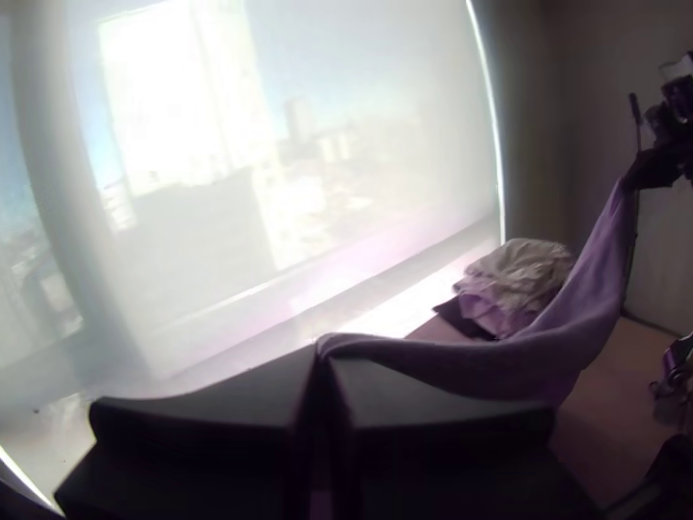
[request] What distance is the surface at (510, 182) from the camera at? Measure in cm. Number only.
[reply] 120.6
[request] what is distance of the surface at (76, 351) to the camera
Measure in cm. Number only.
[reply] 50.0
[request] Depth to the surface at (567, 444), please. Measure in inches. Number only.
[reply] 17.3
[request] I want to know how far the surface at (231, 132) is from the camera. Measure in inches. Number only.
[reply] 24.4
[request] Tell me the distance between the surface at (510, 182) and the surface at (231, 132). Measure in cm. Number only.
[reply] 107.7
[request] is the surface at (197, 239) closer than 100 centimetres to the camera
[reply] yep
